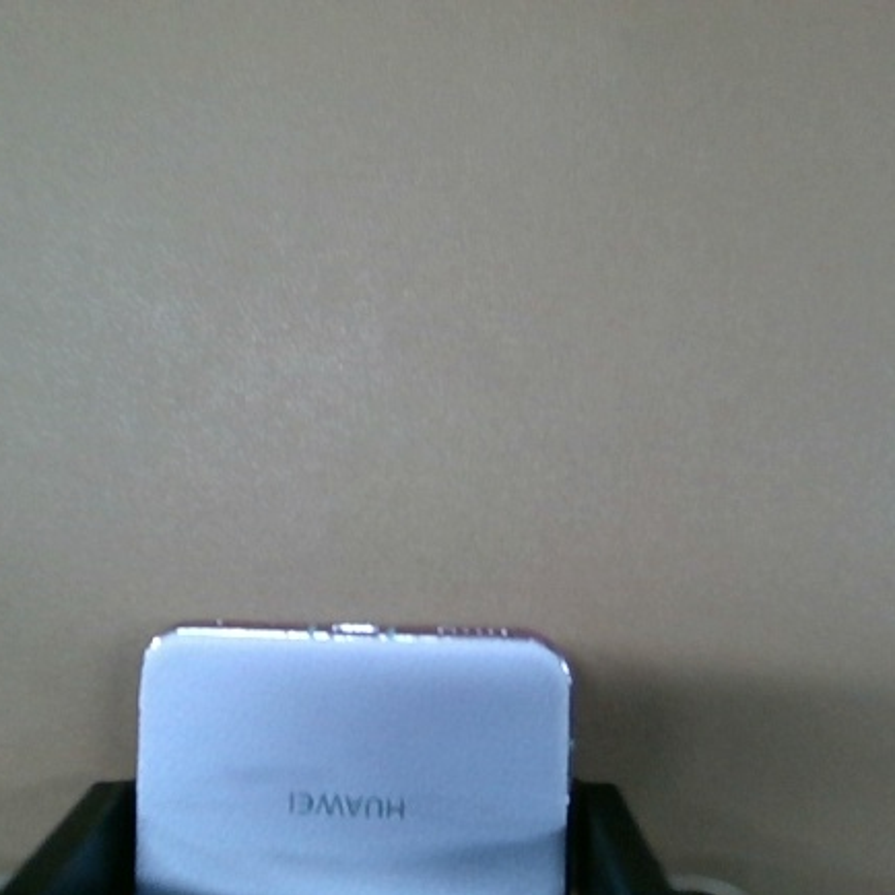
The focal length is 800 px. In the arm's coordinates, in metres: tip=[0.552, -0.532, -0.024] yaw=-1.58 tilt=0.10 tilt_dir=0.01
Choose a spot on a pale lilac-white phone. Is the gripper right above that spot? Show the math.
Pale lilac-white phone: pixel (355, 784)
Spot straight below the gripper: (356, 806)
Offset right in the image: about 0.003 m
Offset up in the image: about 0.016 m
Image right, in the arm's axes = (cos(yaw), sin(yaw)) = (cos(-1.58), sin(-1.58)) = (-0.009, -1.000)
Image up, in the arm's axes = (-sin(yaw), cos(yaw)) = (1.000, -0.009)
Move = offset right * image right + offset up * image up = 0.003 * (-0.009, -1.000) + 0.016 * (1.000, -0.009) = (0.016, -0.003) m
Target = tip + move = (0.552, -0.532) + (0.016, -0.003) = (0.568, -0.535) m
Length of the move = sqrt(0.016^2 + (-0.003)^2) = 0.016 m
Lined up (within 0.02 m)? 0.016 < 0.02, so yes
